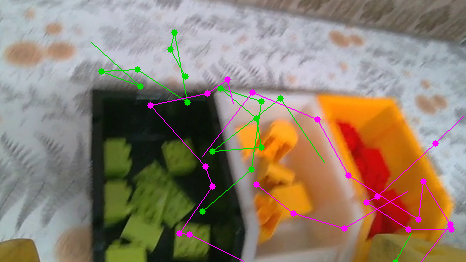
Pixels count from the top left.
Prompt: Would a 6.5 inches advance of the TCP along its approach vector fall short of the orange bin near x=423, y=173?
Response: yes

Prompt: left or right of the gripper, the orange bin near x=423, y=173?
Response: right

